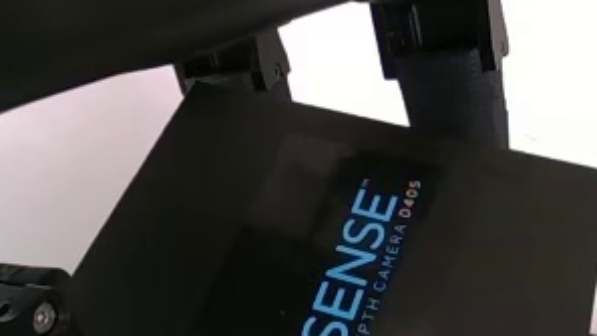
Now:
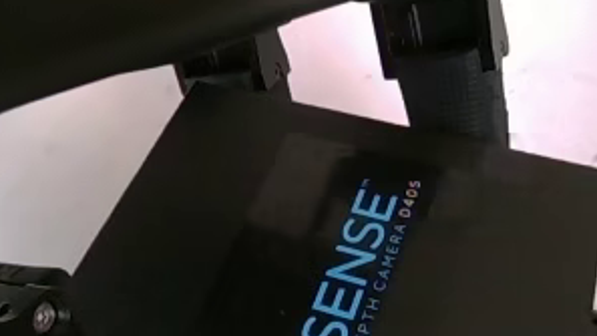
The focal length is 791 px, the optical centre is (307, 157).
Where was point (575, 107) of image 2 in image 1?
out of view
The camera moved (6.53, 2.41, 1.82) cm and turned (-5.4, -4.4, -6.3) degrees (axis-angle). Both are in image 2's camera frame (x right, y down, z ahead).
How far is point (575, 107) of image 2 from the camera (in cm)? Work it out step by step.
Match in image 1: out of view, so can't triangulate
Depth ≈ 29.7 cm
